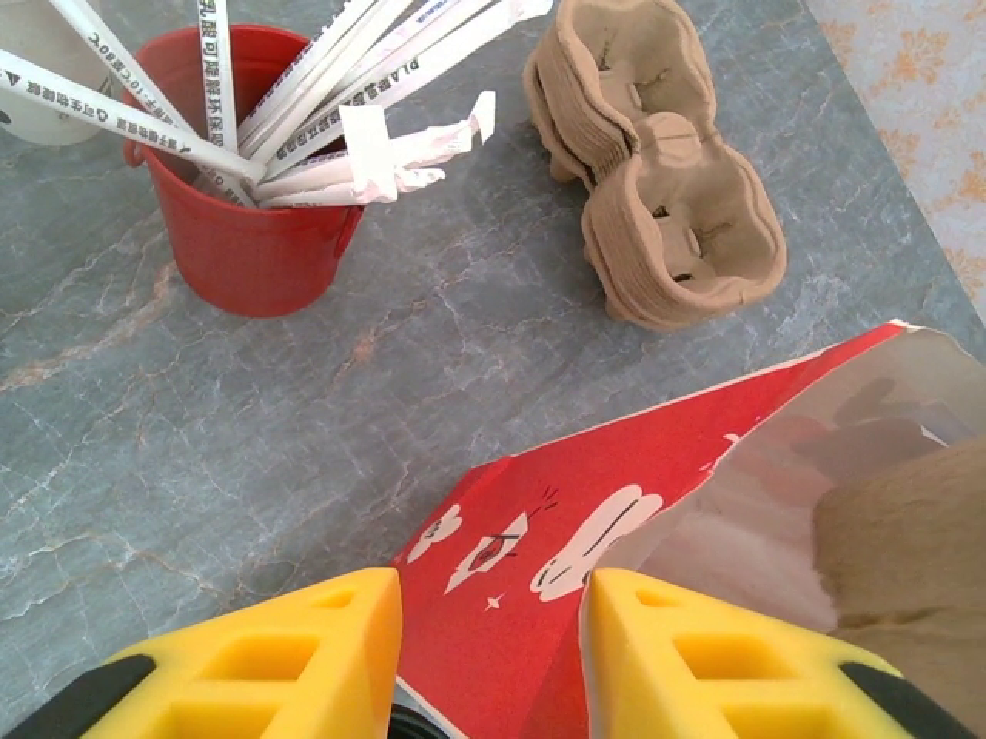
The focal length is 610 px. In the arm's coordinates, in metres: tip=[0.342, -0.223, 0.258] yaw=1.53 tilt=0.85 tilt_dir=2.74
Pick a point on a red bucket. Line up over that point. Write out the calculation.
Red bucket: at (254, 262)
Spot straight below the gripper: (321, 584)
Offset right in the picture ≈ -0.049 m
Offset up in the picture ≈ 0.141 m
Picture right, in the arm's axes = (cos(yaw), sin(yaw)) = (cos(1.53), sin(1.53)) = (0.041, 0.999)
Picture up, in the arm's axes = (-sin(yaw), cos(yaw)) = (-0.999, 0.041)
Move = offset right × picture right + offset up × picture up = -0.049 × (0.041, 0.999) + 0.141 × (-0.999, 0.041) = (-0.143, -0.043) m
Goal = tip + move = (0.342, -0.223) + (-0.143, -0.043) = (0.199, -0.266) m
Distance to move = √((-0.143)² + (-0.043)²) = 0.149 m
Lined up to begin with (within 0.02 m)? 0.149 ≥ 0.02, so no
